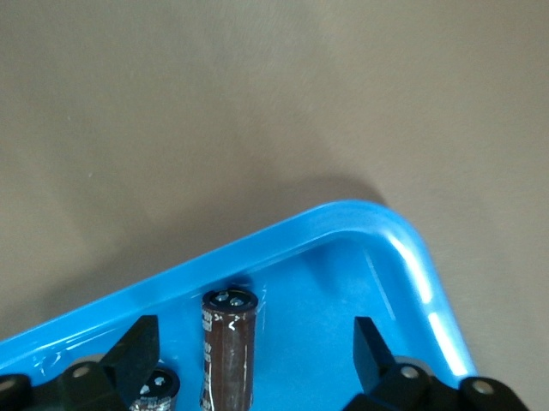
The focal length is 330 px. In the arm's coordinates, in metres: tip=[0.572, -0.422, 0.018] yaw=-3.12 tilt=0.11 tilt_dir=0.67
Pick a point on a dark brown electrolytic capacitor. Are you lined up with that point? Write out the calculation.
Dark brown electrolytic capacitor: at (229, 312)
Spot straight below the gripper: (258, 327)
Gap right in the image ≈ -0.012 m
Gap up in the image ≈ 0.012 m
Image right, in the arm's axes = (cos(yaw), sin(yaw)) = (cos(-3.12), sin(-3.12)) = (-1.000, -0.022)
Image up, in the arm's axes = (-sin(yaw), cos(yaw)) = (0.022, -1.000)
Move = gap right × image right + gap up × image up = -0.012 × (-1.000, -0.022) + 0.012 × (0.022, -1.000) = (0.012, -0.012) m
New position = tip + move = (0.572, -0.422) + (0.012, -0.012) = (0.584, -0.434) m
Distance to move = √(0.012² + (-0.012)²) = 0.017 m
Lined up (within 0.02 m)? 0.017 < 0.02, so yes
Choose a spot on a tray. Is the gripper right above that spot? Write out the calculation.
Tray: at (344, 260)
Spot straight below the gripper: (258, 327)
Gap right in the image ≈ 0.046 m
Gap up in the image ≈ 0.031 m
Image right, in the arm's axes = (cos(yaw), sin(yaw)) = (cos(-3.12), sin(-3.12)) = (-1.000, -0.022)
Image up, in the arm's axes = (-sin(yaw), cos(yaw)) = (0.022, -1.000)
Move = gap right × image right + gap up × image up = 0.046 × (-1.000, -0.022) + 0.031 × (0.022, -1.000) = (-0.045, -0.032) m
New position = tip + move = (0.572, -0.422) + (-0.045, -0.032) = (0.527, -0.454) m
Distance to move = √((-0.045)² + (-0.032)²) = 0.055 m
Lined up (within 0.02 m)? 0.055 ≥ 0.02, so no
